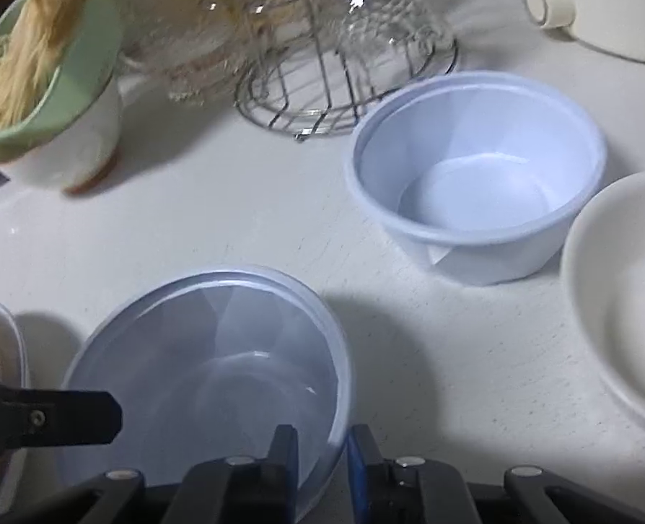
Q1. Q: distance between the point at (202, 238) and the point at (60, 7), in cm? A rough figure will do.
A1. ~18 centimeters

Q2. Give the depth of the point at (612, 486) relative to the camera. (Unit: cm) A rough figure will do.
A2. Close to 16 centimeters.

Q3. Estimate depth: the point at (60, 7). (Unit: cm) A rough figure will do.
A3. Estimated at 28 centimeters.

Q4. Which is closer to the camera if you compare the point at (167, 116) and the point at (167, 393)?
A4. Pretty sure it's the point at (167, 393).

